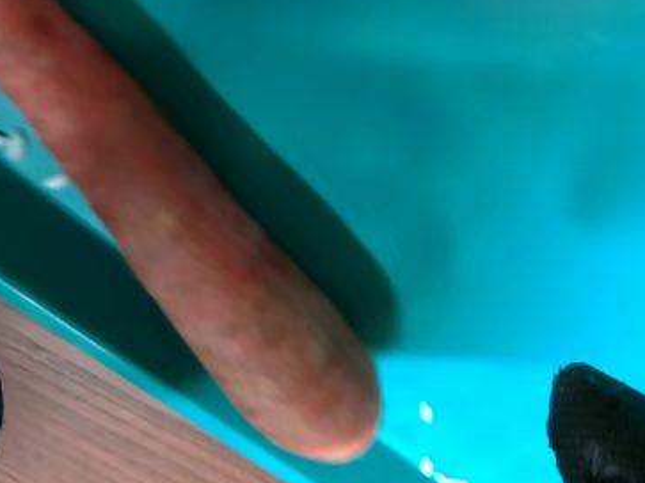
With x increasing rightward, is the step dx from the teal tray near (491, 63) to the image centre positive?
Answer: No.
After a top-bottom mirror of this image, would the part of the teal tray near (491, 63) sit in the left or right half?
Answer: Right.
